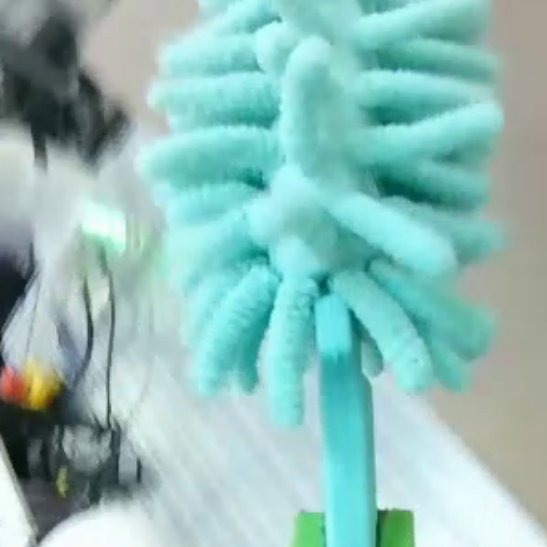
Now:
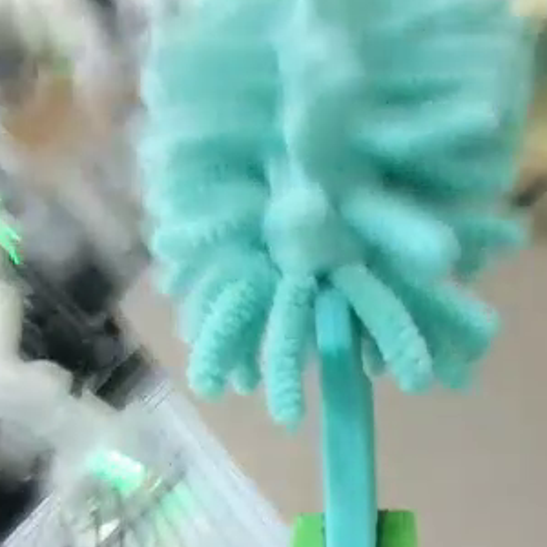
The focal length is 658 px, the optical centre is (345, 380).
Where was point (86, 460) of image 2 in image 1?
[65, 234]
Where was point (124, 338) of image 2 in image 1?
[102, 103]
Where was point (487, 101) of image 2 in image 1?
moved
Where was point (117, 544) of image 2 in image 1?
[110, 312]
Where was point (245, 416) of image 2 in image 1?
hidden
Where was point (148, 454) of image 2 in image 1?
[133, 211]
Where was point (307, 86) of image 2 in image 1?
moved
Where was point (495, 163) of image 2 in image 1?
moved
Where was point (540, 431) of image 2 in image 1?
out of view
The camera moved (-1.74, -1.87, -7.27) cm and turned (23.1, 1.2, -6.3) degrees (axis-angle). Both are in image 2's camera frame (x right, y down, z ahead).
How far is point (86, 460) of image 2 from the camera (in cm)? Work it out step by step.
Same point in image 1: (65, 234)
Lens distortion: too large to triangulate
Estimated depth ≈ 101.1 cm
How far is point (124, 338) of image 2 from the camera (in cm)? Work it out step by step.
Same point in image 1: (102, 103)
Lens distortion: too large to triangulate
Estimated depth ≈ 251.3 cm
